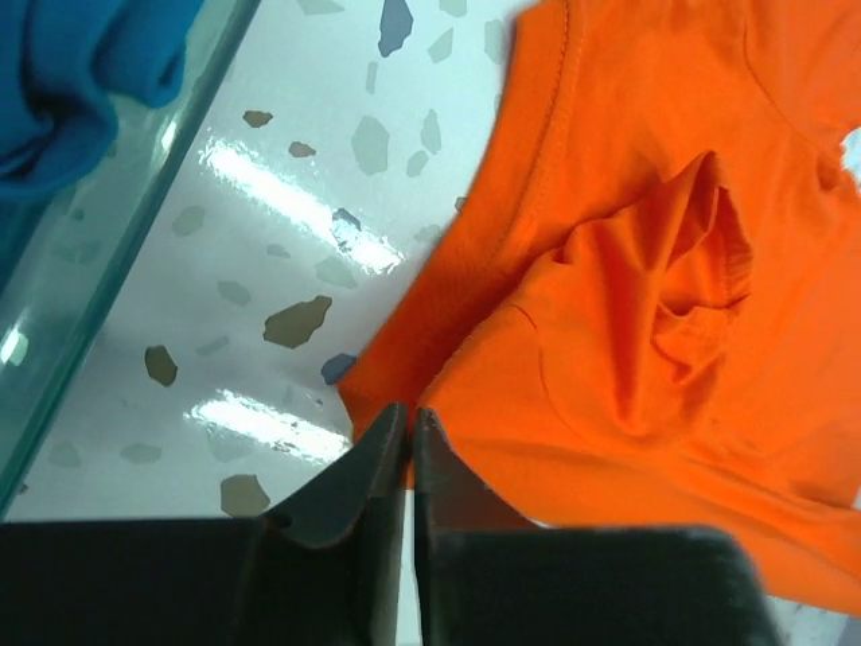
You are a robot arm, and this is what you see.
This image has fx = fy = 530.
How far is it from the fingertips to the orange cloth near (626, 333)? Reply in plain English.
Answer: About 139 millimeters from the orange cloth.
